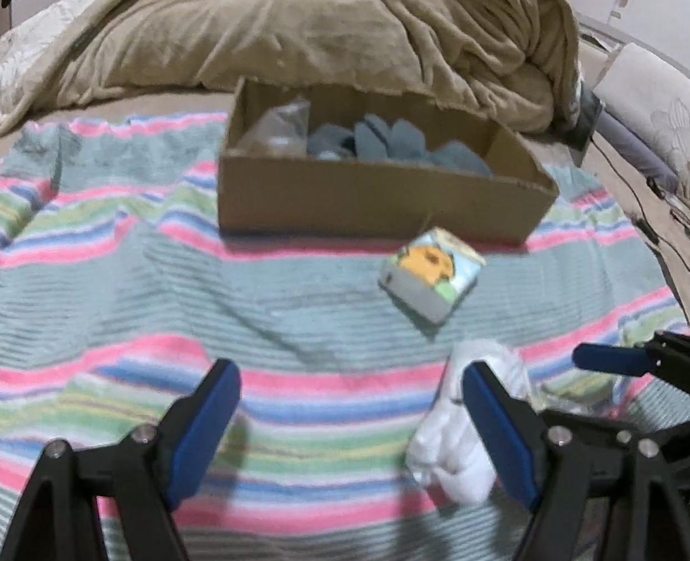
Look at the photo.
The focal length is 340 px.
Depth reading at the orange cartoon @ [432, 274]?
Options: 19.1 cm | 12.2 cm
19.1 cm
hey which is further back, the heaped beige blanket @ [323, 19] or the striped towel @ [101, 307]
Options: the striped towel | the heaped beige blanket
the heaped beige blanket
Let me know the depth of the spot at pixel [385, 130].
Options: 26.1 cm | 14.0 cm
26.1 cm
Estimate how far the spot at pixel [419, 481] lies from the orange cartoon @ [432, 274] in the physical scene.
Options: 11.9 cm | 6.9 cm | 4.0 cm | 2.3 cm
11.9 cm
